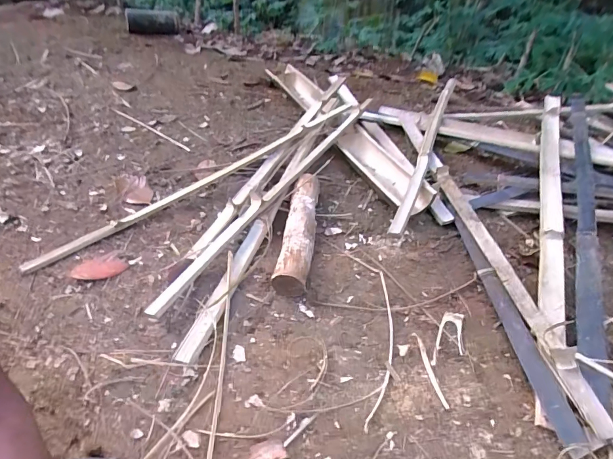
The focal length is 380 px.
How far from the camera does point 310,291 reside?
0.702m

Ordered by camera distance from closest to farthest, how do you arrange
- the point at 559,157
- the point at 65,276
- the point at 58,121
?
the point at 65,276
the point at 559,157
the point at 58,121

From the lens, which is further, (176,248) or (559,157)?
(559,157)

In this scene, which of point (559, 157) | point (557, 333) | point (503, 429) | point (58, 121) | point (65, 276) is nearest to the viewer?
point (503, 429)

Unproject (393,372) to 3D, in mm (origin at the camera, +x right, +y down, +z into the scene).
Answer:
(135, 221, 591)

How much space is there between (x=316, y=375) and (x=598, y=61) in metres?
1.640

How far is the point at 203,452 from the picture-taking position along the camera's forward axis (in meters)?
0.501

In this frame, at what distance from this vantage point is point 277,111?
129.8 cm

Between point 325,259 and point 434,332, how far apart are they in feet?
0.797

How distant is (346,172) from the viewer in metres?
1.001

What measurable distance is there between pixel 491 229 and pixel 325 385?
524 mm

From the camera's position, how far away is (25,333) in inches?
24.02

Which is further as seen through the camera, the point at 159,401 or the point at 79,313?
the point at 79,313

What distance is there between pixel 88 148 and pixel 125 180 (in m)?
0.298

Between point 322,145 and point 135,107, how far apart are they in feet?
2.250

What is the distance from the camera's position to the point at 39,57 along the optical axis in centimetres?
164.1

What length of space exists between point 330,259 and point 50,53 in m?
1.774

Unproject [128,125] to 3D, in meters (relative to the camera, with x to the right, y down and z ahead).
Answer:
(-0.561, -0.328, 1.200)

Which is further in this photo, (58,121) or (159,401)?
(58,121)

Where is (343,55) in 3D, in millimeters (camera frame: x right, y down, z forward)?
(166, -779, 1703)

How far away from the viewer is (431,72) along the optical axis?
151.7 cm

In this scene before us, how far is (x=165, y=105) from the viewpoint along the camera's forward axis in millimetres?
1315

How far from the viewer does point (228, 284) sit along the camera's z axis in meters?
0.692
